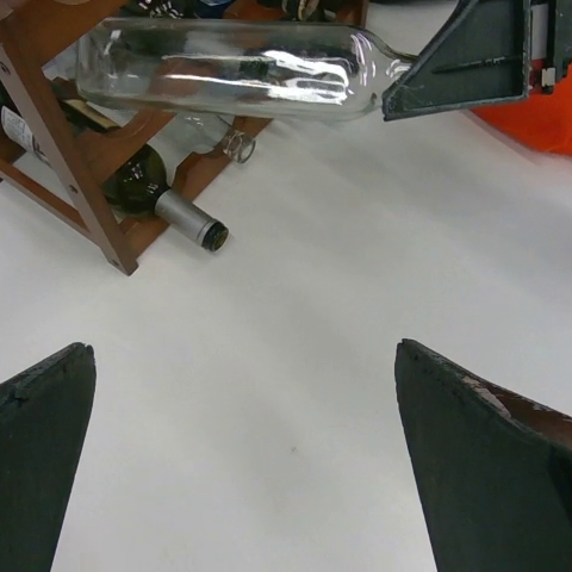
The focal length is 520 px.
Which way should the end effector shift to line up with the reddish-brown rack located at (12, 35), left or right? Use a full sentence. Horizontally, the reddish-brown rack is offset from the gripper to the left.
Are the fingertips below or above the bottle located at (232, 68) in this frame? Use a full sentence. In the frame, the fingertips are below the bottle located at (232, 68).
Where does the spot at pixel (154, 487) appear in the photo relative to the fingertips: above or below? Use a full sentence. The spot at pixel (154, 487) appears below the fingertips in the photo.
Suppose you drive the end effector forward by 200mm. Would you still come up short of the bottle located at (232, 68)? yes
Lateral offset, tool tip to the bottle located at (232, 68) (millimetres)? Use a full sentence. In the left-right direction, the bottle located at (232, 68) is displaced from the claw by 8mm left.
